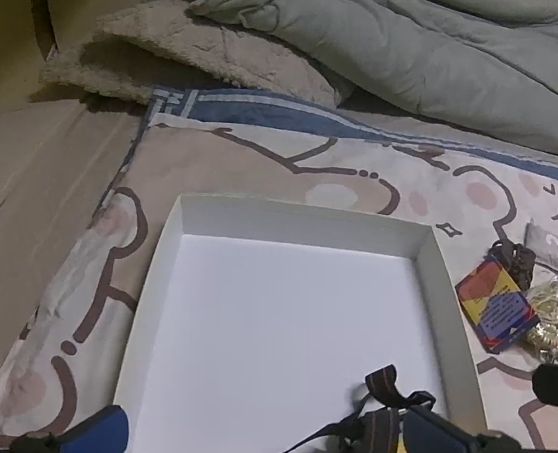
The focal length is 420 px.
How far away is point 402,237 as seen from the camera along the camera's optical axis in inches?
17.34

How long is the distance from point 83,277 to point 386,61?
0.584 meters

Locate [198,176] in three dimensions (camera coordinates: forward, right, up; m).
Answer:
(0.517, -0.099, 0.065)

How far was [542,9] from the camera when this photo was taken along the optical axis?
86.5 centimetres

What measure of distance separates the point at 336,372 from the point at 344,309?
0.232ft

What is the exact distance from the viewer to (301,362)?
342mm

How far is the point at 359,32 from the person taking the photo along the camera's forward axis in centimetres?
65.0

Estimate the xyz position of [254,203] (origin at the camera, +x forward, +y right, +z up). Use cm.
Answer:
(42.6, -2.5, 2.4)

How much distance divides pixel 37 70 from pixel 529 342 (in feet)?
3.530

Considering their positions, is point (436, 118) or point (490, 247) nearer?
point (490, 247)

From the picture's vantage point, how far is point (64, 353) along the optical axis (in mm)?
299

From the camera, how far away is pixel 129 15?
0.584 meters

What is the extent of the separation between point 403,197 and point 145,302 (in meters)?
0.357

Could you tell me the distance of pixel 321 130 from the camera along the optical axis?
61.8 cm

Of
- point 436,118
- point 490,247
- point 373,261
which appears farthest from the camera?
point 436,118

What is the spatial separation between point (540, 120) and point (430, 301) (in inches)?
21.66

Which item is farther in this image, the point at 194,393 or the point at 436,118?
the point at 436,118

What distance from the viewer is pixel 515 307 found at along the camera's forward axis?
14.15 inches

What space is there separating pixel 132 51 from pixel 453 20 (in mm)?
640

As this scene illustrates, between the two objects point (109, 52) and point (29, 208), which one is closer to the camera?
point (29, 208)

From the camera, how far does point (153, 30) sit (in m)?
0.580

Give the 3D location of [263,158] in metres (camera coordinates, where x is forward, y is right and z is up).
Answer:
(0.559, -0.020, 0.092)

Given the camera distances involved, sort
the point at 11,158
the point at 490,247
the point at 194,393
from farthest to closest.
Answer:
the point at 11,158
the point at 490,247
the point at 194,393
